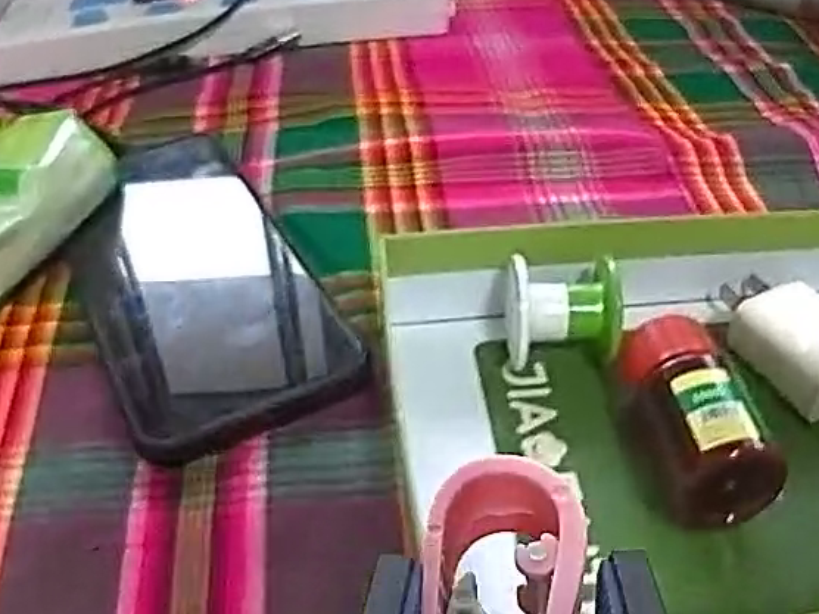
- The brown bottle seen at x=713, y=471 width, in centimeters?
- My estimate is 3.2 centimeters.
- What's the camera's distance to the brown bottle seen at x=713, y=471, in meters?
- The brown bottle seen at x=713, y=471 sits about 0.218 meters away.
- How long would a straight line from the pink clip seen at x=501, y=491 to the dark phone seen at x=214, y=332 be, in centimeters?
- Looks like 17.3 centimeters.
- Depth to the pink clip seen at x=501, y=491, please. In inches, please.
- Looks like 4.9 inches.
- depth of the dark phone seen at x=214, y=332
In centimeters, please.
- Looks like 27.2 centimeters.
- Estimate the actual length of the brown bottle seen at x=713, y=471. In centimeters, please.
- Maybe 6.1 centimeters.
